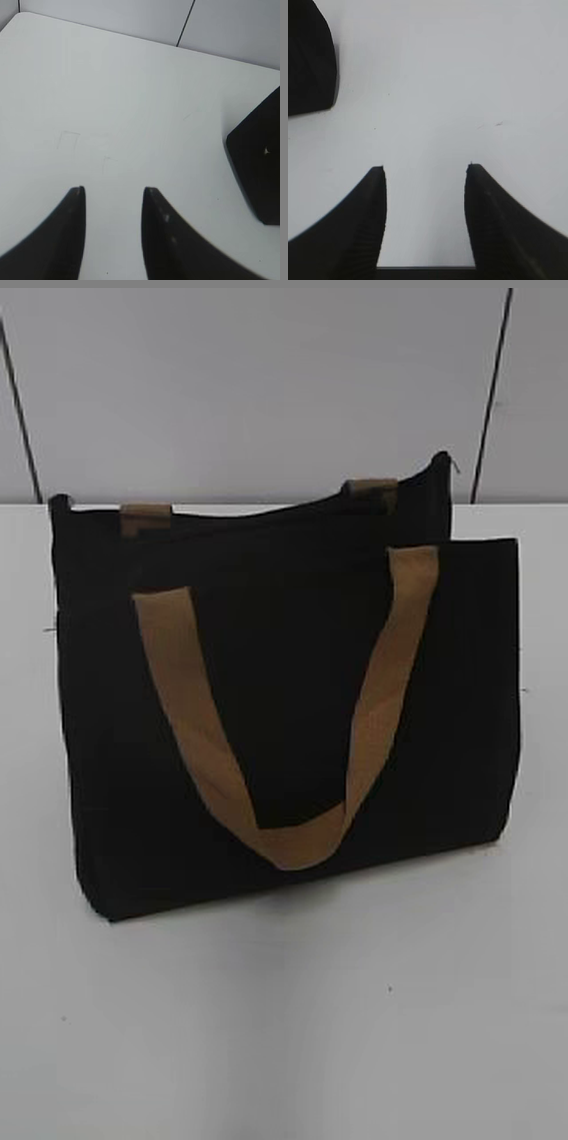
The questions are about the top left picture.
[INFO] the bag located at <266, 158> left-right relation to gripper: Right.
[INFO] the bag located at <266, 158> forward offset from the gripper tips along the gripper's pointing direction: 24.0 centimeters.
